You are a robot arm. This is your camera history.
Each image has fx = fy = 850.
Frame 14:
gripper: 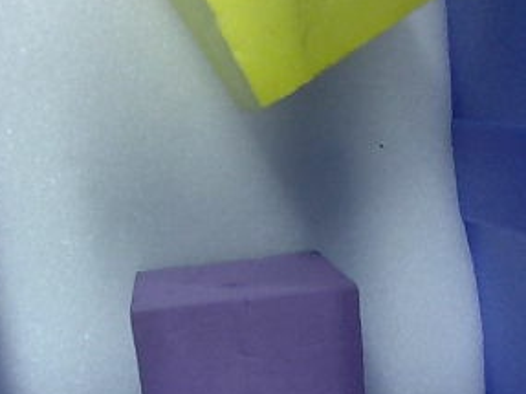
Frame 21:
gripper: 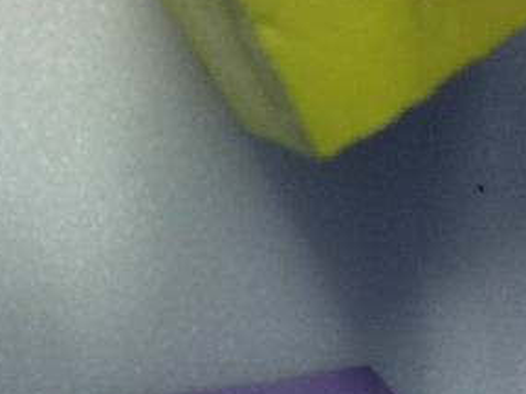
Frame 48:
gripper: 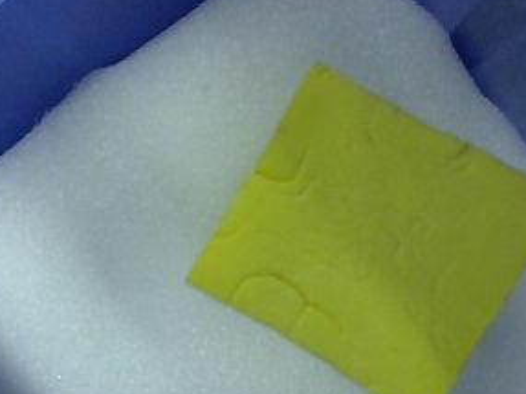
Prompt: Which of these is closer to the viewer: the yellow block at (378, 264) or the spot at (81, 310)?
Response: the yellow block at (378, 264)

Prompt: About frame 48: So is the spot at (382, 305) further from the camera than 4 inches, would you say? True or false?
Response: true

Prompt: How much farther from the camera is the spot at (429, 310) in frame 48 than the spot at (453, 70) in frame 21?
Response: 3.5 inches

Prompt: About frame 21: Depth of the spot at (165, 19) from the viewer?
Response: 5.9 inches

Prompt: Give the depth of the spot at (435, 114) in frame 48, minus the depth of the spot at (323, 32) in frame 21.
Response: 6.0 inches

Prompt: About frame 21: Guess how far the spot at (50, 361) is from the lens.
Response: 6.0 inches

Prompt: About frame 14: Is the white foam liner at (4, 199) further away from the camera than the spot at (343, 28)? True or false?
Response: true

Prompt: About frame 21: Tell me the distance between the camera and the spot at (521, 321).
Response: 6.6 inches

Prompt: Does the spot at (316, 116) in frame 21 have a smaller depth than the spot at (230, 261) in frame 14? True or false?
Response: true

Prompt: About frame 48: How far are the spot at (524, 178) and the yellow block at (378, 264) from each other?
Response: 1.4 inches

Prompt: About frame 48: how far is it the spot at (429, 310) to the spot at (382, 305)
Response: 0.4 inches

